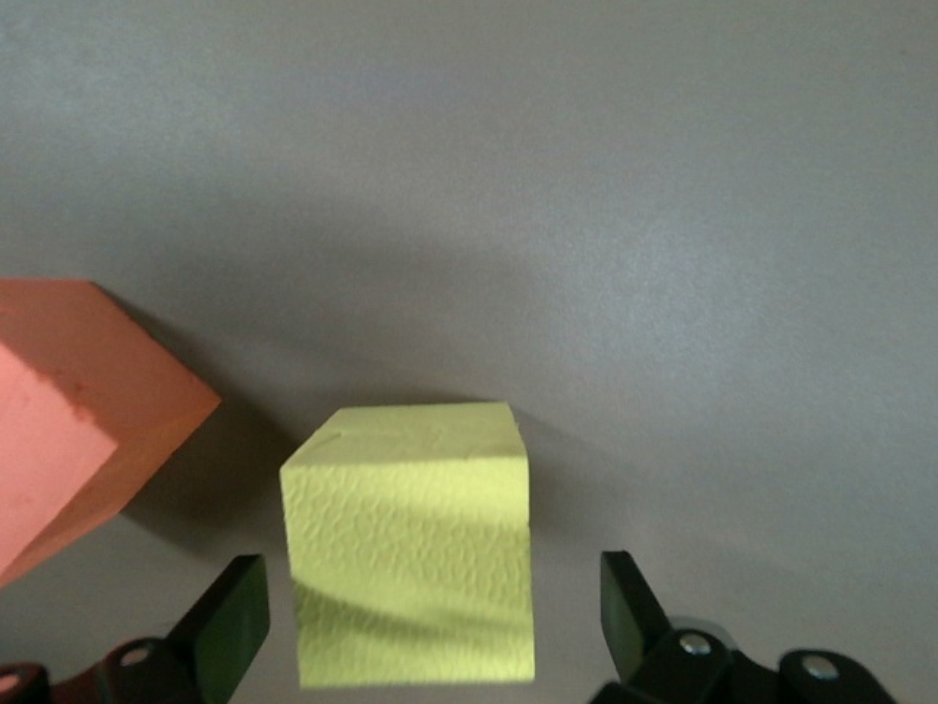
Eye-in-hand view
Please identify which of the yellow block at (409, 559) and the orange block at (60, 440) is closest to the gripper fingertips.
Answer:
The yellow block
